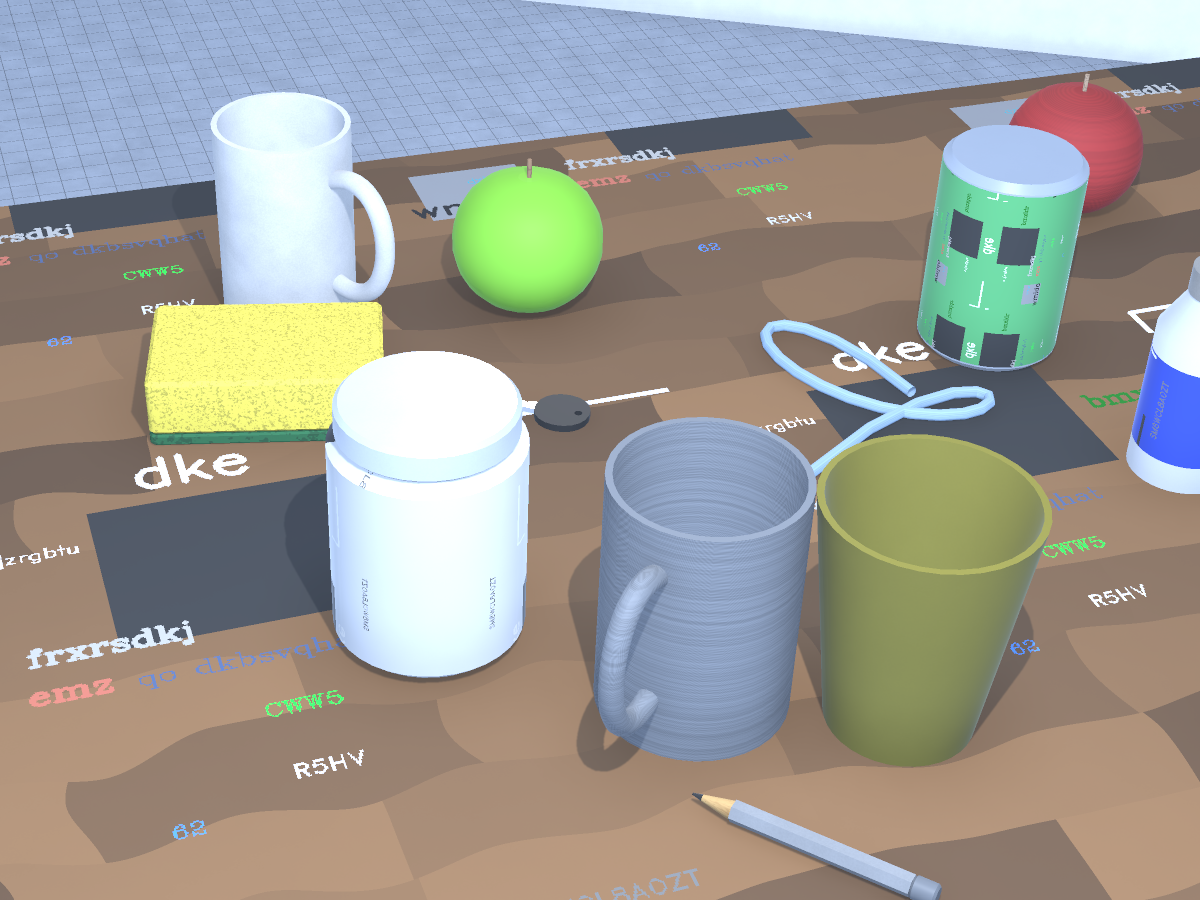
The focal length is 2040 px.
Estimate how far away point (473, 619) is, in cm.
84.0
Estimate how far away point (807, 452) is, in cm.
100.5
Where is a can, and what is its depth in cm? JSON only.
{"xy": [1001, 246], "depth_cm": 102.6}
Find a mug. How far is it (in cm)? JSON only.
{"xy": [293, 203], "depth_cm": 102.4}
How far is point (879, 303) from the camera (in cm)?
112.5
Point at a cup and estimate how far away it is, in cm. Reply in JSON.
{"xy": [912, 619], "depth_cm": 77.1}
